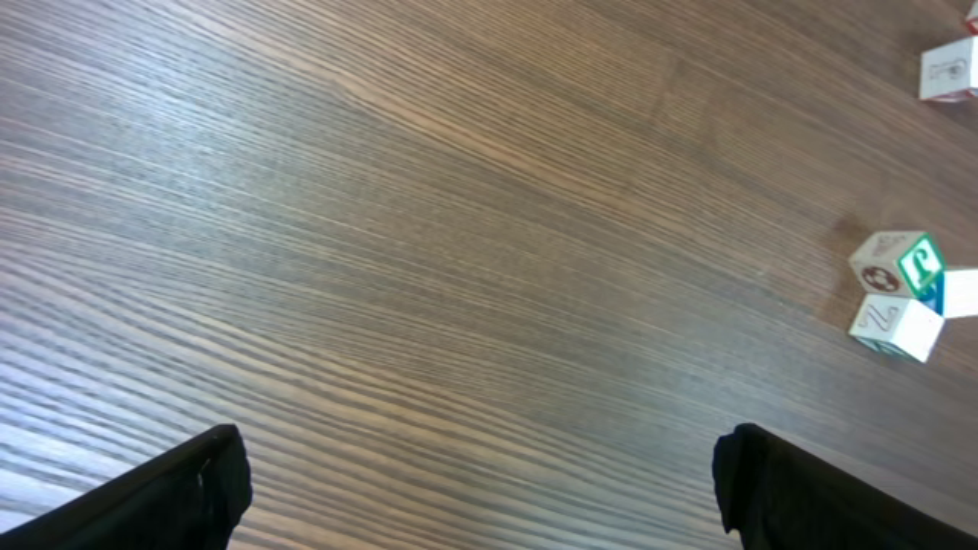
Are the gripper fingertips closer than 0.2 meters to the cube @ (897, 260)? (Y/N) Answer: N
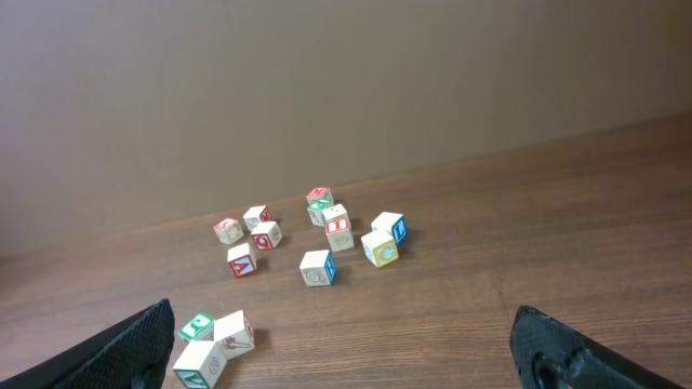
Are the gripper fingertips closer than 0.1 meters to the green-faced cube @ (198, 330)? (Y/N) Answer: N
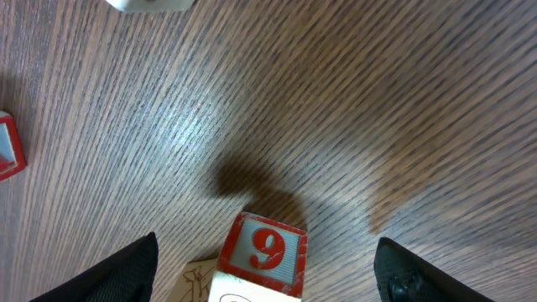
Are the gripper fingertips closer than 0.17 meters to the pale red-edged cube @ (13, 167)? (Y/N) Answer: Y
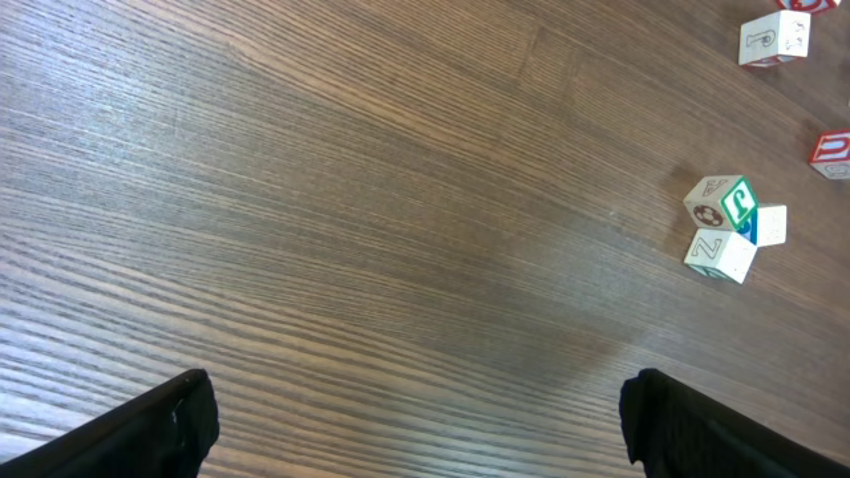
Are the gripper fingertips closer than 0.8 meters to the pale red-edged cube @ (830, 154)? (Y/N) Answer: Y
